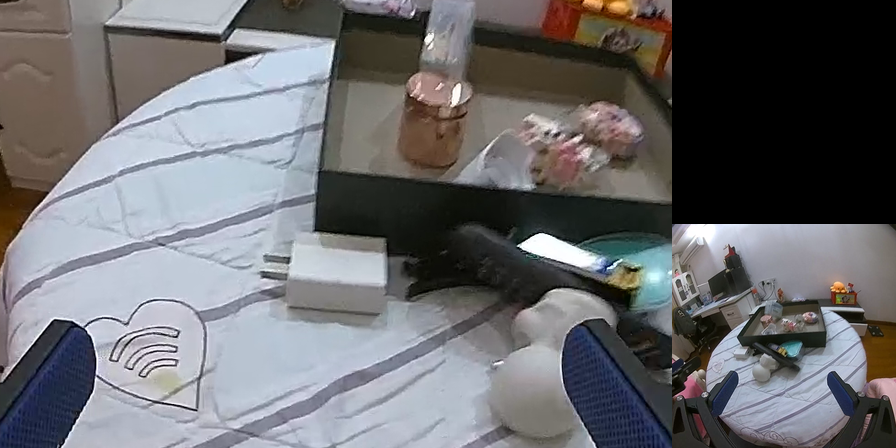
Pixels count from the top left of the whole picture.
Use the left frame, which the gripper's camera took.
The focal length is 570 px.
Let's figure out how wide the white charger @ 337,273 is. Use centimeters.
It's about 5.1 centimeters across.
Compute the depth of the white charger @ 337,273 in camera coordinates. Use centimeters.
Estimated at 28.1 centimeters.
